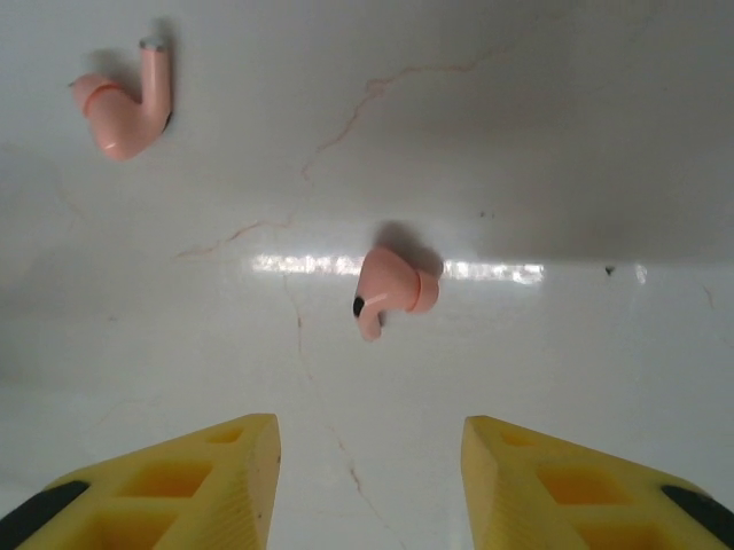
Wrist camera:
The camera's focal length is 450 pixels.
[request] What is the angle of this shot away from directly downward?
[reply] About 33°
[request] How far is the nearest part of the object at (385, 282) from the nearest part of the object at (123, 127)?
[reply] About 62 millimetres
